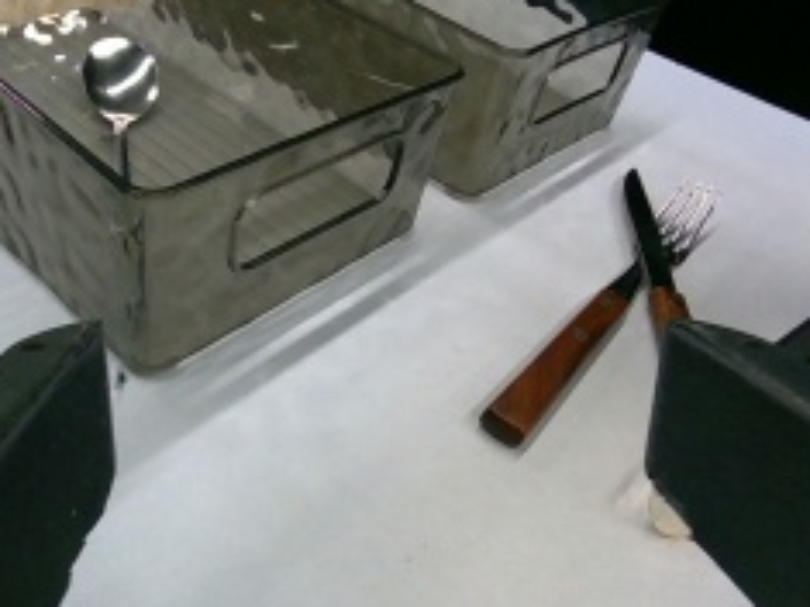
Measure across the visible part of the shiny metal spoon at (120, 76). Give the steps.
Actual size ≈ 5.6 cm
Edges: (120, 36), (120, 150)
Apparent size = 150 − 36 = 114 px
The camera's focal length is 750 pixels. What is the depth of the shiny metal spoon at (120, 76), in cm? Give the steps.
Depth = focal length × actual size / apparent size = 750 × 5.6 / 114 = 36.8 cm
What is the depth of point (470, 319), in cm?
30.0
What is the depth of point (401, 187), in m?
0.301
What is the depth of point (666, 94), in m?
0.490
